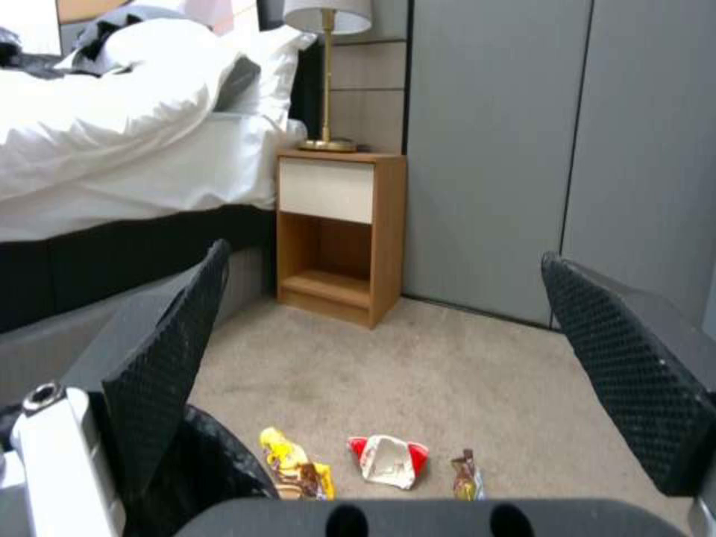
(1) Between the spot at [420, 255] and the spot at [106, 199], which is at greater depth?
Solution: The spot at [420, 255] is further.
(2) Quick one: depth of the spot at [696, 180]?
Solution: Its depth is about 1.03 metres.
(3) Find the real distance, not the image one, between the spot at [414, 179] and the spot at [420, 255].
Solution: Looks like 0.22 metres.
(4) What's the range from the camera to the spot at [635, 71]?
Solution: That's 1.05 metres.
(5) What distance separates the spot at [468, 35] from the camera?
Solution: Estimated at 1.22 metres.
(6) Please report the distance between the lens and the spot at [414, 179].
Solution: That's 1.38 metres.
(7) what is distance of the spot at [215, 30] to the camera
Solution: That's 1.51 metres.
